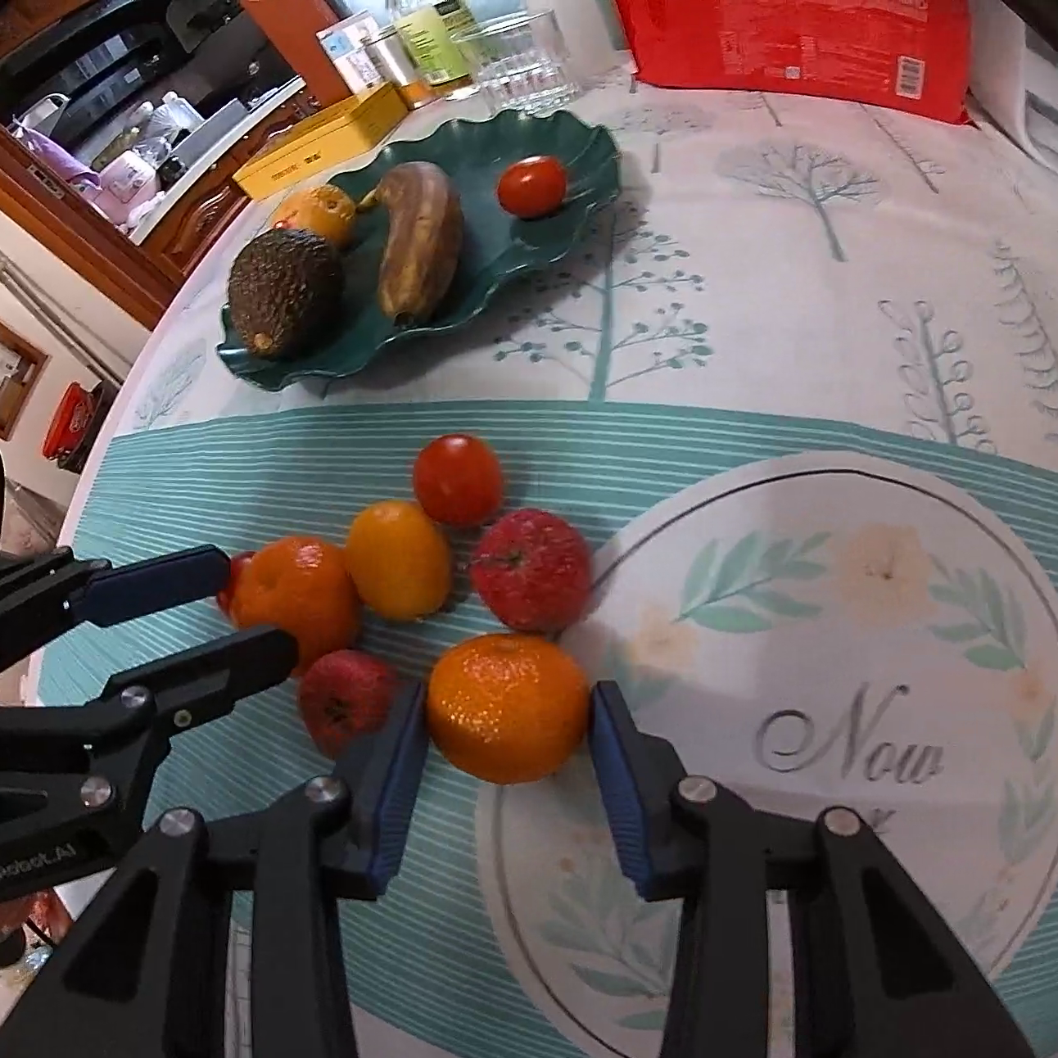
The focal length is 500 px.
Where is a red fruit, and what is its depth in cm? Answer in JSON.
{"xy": [531, 567], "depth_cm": 12.4}
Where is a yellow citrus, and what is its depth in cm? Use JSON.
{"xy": [399, 568], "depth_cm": 13.9}
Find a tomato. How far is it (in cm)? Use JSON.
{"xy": [458, 478], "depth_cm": 14.5}
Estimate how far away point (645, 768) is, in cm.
8.5
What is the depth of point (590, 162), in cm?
18.6
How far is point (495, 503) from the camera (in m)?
0.148
